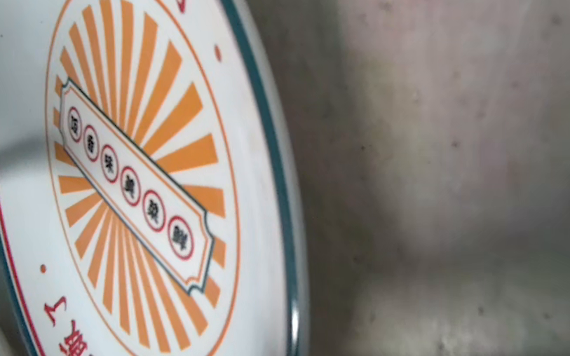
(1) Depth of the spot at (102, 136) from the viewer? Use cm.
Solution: In this image, the depth of the spot at (102, 136) is roughly 14.7 cm.
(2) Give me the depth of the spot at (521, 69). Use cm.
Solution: The range from the camera to the spot at (521, 69) is 6.6 cm.
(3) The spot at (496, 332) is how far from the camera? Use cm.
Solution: The estimated depth of the spot at (496, 332) from the camera is 7.7 cm.
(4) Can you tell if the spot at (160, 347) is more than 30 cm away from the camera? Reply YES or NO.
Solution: NO
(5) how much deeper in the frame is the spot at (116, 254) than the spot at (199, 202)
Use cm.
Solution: The front-to-back separation from the spot at (199, 202) back to the spot at (116, 254) is 4.1 cm.
